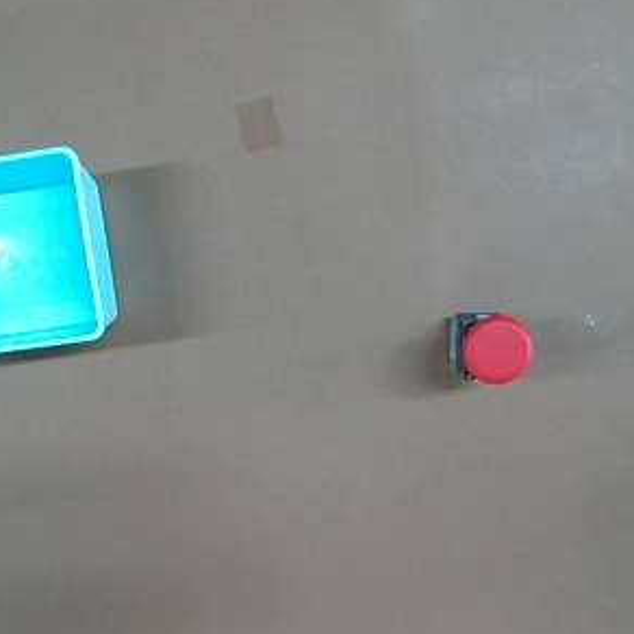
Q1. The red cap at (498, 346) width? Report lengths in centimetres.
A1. 3.8 cm

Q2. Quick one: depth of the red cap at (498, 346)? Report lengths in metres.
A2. 0.464 m

